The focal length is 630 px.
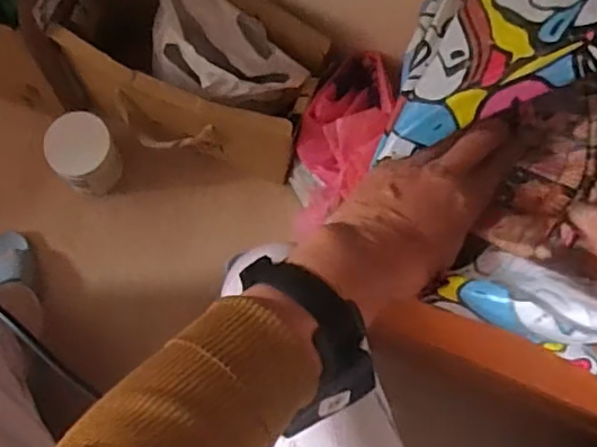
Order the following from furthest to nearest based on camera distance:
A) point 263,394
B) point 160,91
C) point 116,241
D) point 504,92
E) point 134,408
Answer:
1. point 116,241
2. point 160,91
3. point 504,92
4. point 263,394
5. point 134,408

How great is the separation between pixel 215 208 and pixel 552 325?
761 mm

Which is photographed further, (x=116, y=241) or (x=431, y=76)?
(x=116, y=241)

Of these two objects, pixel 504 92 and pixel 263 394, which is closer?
pixel 263 394

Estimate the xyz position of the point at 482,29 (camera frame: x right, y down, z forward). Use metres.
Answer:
(0.116, -0.125, 0.417)

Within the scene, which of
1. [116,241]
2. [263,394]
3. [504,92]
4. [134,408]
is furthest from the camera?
[116,241]

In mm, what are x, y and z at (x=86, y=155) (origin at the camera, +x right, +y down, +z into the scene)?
(-317, -100, 897)

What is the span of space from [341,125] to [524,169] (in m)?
0.371

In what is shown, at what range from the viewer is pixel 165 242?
3.426 feet

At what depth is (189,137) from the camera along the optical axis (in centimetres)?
90.2

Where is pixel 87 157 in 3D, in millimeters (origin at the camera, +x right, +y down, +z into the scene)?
(-315, -99, 898)

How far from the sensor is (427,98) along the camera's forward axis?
0.435 metres

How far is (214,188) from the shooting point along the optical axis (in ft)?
3.587

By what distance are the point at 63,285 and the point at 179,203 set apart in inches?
9.24

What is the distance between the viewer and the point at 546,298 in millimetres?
368

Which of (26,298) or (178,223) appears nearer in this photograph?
(26,298)

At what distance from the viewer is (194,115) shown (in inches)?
31.95

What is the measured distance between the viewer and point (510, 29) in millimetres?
406

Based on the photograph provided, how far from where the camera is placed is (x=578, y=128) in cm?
45.8

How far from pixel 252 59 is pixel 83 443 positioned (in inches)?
27.05

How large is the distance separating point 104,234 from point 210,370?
0.784 m

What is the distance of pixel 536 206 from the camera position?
436mm

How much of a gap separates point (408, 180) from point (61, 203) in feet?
2.482
